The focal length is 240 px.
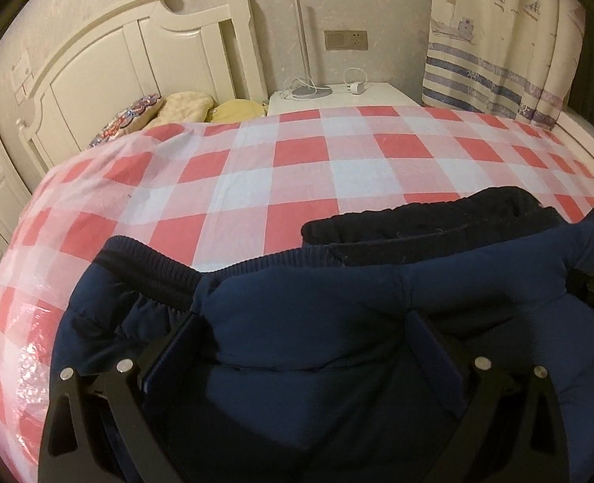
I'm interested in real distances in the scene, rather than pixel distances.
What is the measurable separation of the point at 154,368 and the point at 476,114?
0.48 meters

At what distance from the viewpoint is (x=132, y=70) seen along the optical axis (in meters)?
0.66

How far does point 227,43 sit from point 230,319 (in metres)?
1.00

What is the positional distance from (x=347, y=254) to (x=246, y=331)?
0.200ft

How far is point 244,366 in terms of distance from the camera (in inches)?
3.55

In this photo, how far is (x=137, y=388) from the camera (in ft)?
0.18

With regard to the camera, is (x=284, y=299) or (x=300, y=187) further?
(x=300, y=187)

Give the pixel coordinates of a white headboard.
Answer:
[117,63]

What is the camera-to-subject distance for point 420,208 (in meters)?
0.15

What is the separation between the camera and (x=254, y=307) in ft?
0.31

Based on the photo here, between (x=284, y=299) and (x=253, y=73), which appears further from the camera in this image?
(x=253, y=73)

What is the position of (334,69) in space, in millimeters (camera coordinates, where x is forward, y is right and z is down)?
(805, 148, -695)

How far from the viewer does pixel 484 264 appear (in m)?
0.09

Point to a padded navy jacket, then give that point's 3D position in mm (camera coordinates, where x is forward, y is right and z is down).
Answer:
[304, 301], at (93, 3, 23)

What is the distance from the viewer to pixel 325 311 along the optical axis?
0.09 metres

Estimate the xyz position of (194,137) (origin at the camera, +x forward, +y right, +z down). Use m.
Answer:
(0.312, -0.150, -0.151)

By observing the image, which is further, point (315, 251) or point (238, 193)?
point (238, 193)

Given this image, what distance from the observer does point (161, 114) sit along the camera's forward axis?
65.1 centimetres

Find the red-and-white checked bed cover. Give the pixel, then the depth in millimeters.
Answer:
(264,170), 236 millimeters

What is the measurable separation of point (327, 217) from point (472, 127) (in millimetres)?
270
